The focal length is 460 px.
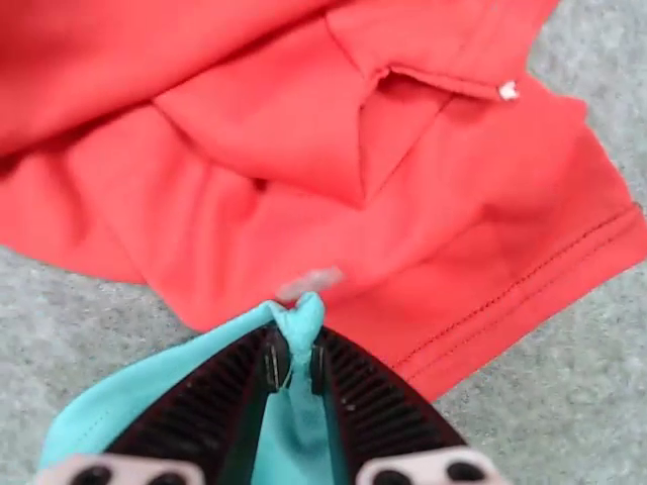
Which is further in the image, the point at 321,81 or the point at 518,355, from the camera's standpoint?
the point at 518,355

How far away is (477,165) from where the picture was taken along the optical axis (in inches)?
5.74

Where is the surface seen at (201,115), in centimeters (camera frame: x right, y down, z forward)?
(-3.3, -3.7, 13.7)

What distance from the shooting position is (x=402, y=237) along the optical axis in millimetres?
147

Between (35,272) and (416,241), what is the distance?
0.123 meters

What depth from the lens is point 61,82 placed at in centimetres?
13.2

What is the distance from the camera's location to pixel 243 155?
0.454 ft

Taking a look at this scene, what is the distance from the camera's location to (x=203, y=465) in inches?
2.98

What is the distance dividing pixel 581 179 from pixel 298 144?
0.095 m

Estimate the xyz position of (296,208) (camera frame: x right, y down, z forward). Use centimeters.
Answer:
(-0.5, -1.0, 15.1)

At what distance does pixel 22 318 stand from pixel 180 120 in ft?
0.281

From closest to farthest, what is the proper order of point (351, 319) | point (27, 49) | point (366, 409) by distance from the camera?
point (366, 409)
point (27, 49)
point (351, 319)

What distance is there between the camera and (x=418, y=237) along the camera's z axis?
0.146 metres

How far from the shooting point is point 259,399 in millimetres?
105

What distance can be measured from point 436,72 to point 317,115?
0.123ft

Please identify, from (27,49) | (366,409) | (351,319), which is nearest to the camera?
(366,409)

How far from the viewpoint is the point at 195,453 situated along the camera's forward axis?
0.257 feet

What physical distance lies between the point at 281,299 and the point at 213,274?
0.023 m

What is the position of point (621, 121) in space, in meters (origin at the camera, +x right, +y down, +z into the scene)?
(0.105, -0.040, 0.156)

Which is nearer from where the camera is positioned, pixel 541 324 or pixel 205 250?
pixel 205 250

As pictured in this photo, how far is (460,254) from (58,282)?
0.133 m

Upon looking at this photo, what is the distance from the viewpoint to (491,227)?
153mm

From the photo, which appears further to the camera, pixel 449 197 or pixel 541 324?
pixel 541 324
